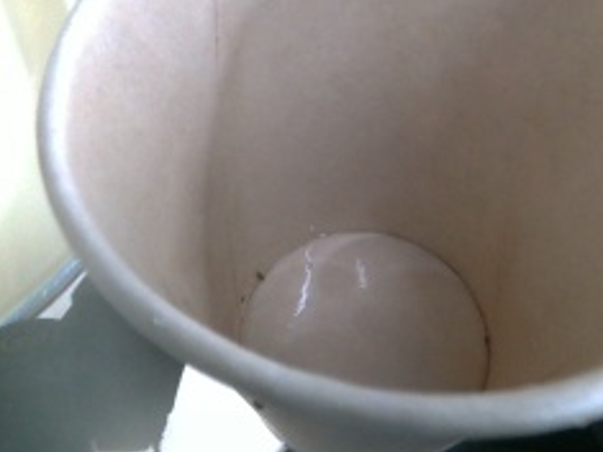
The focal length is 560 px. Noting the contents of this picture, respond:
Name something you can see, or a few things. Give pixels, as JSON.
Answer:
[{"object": "cup", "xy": [406, 147]}]

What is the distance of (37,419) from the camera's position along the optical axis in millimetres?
56

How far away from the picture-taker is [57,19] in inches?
5.46

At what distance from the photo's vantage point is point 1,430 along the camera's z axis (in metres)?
0.05

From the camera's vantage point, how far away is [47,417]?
0.06 metres

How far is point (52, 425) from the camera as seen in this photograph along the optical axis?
0.06 meters

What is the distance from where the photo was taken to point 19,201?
136 mm

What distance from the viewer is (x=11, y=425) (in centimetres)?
5.5
